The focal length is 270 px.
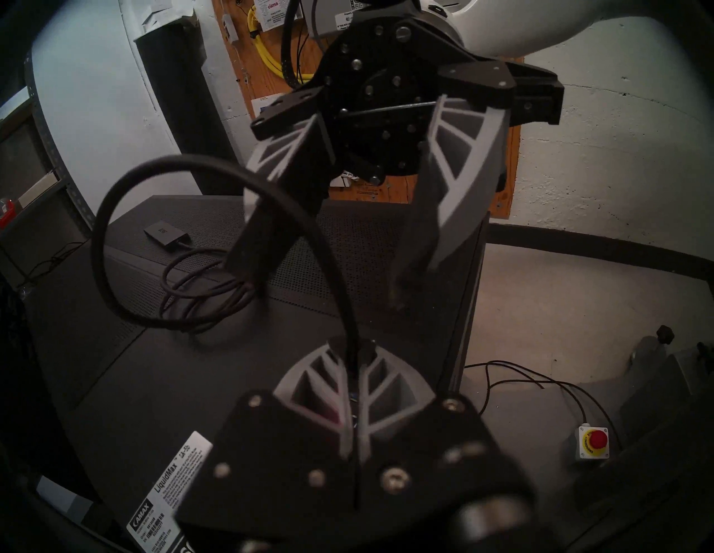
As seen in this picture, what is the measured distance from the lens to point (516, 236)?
3.734 ft

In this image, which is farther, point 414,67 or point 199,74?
point 199,74

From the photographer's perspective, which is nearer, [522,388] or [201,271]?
[201,271]

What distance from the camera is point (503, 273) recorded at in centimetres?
106.7

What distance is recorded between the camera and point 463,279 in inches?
7.29

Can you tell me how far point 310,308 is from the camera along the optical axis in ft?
0.63

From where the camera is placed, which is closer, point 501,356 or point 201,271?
point 201,271

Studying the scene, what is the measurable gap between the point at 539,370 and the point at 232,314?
0.88 m

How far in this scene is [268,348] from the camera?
0.17 m

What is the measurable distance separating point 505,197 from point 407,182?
16.21 inches

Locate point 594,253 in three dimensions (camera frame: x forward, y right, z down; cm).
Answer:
(100.5, 100.6, -8.5)

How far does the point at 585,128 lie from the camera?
0.75 meters

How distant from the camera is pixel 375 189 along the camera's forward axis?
1.28 meters

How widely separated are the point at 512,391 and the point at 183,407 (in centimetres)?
80.9

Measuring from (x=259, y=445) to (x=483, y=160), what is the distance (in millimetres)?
101

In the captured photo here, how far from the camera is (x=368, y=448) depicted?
0.06 metres

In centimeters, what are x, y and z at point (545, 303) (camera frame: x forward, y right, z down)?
(91.7, 69.0, 10.8)

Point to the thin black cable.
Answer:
(216,171)
